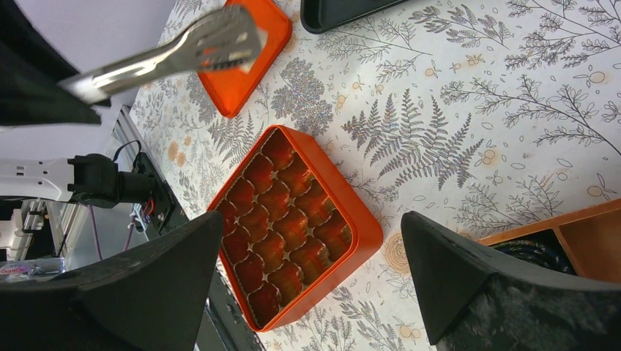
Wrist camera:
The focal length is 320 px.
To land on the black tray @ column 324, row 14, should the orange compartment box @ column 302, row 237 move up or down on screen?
up
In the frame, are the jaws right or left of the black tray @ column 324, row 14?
left
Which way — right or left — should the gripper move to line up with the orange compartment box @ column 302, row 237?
left
